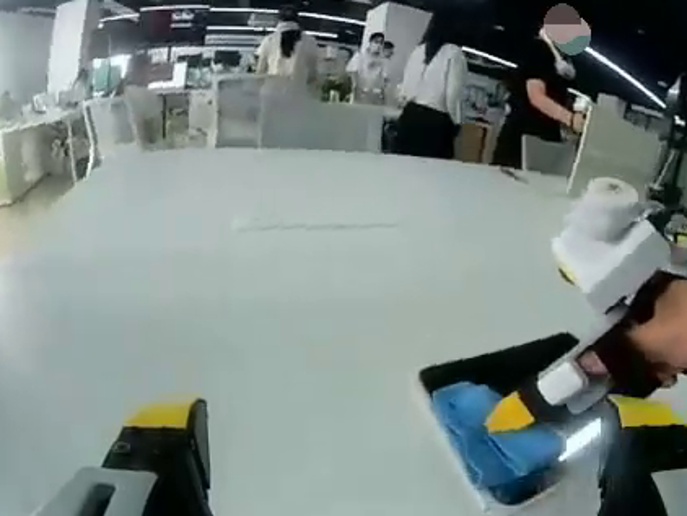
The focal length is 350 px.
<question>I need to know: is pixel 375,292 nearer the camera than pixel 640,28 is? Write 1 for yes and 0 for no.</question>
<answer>1</answer>
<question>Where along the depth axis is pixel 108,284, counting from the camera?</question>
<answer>16.8 inches</answer>
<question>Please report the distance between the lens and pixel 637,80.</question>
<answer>114.6 inches</answer>
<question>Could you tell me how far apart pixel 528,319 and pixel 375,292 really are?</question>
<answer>8.9 inches</answer>
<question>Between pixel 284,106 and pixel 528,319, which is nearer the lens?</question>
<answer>pixel 528,319</answer>
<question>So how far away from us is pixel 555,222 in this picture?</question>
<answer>35.3 inches</answer>
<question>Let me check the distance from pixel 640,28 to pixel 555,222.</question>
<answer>154.7 inches</answer>
